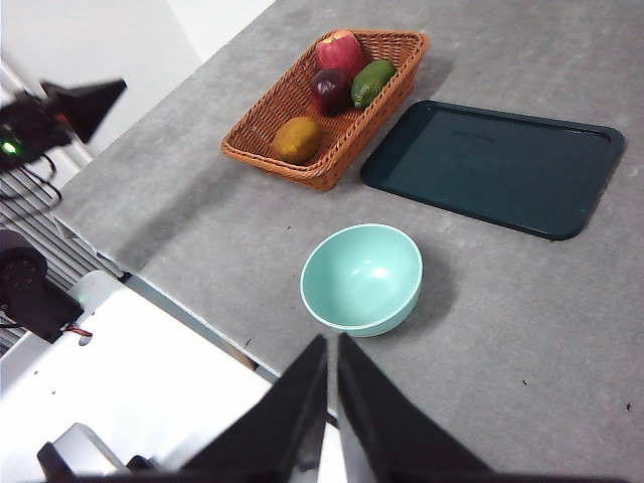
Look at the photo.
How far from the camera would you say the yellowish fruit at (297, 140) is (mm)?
594 mm

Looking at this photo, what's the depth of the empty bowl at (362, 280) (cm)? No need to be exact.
48 cm

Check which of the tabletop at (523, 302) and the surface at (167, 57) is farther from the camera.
The surface at (167, 57)

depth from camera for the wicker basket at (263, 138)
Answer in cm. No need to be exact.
67 cm

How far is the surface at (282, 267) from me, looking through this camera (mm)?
540 mm

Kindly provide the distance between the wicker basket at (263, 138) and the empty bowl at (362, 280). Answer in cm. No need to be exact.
30 cm

